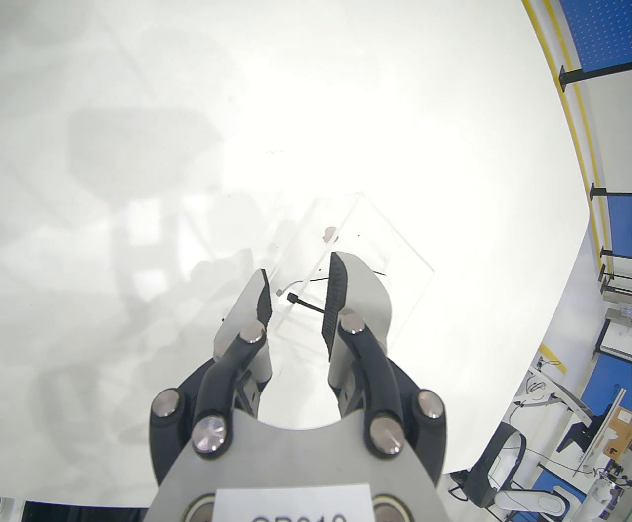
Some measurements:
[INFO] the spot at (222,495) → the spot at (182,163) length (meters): 0.140
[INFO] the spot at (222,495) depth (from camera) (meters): 0.054
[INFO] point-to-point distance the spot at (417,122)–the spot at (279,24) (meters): 0.134
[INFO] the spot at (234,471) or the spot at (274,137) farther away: spot at (274,137)
